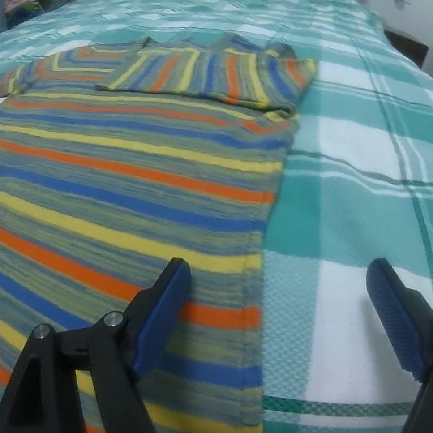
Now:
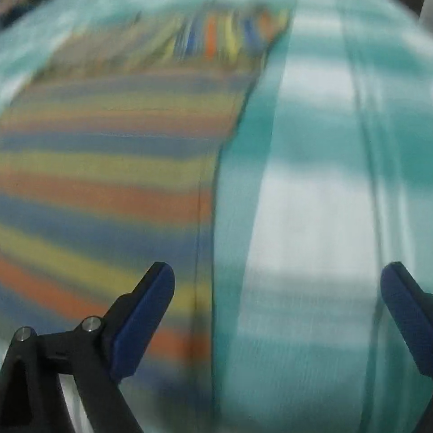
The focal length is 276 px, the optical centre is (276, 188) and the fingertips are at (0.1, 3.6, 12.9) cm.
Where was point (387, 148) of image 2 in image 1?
out of view
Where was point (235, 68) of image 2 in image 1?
[265, 110]
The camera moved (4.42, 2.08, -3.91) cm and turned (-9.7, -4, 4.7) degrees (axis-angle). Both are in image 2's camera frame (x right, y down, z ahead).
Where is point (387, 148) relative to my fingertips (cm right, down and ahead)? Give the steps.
In image 1: out of view, so can't triangulate
Depth ≈ 20.9 cm
Right of the camera ≈ 9.0 cm
Down from the camera ≈ -3.3 cm
Offset = (right, down, depth) − fingertips = (9.0, -3.3, 20.9) − (0.1, 3.6, 12.9) = (8.9, -6.9, 8.0) cm
Between the fingers? no
